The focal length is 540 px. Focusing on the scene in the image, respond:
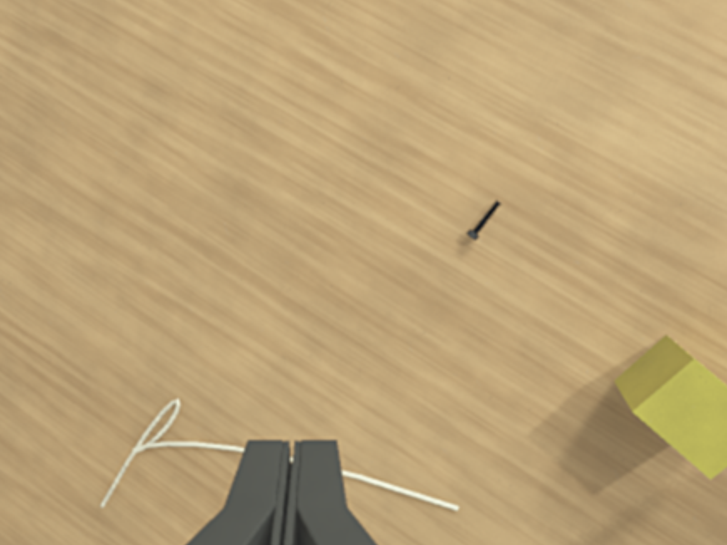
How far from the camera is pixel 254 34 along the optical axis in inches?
14.06

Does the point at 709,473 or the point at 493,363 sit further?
the point at 493,363

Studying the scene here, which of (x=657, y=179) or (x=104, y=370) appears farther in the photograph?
(x=104, y=370)

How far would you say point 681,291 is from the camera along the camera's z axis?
323 millimetres

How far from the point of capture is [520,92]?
0.33 metres

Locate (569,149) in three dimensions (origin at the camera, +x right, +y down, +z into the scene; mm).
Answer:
(122, -73, 325)

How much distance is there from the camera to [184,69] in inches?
14.66

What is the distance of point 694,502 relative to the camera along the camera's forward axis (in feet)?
1.11

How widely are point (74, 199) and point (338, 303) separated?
223 millimetres

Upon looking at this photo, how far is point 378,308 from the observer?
367 millimetres

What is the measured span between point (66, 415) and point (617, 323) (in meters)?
0.43

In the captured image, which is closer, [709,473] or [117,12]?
[709,473]

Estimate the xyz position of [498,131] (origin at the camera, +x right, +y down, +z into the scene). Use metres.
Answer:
(0.082, -0.086, 0.332)

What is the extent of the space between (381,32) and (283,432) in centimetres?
28.4

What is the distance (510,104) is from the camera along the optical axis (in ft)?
1.08

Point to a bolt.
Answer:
(483, 221)

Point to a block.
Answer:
[691, 407]

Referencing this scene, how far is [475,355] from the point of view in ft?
1.17

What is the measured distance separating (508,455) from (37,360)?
0.38 metres
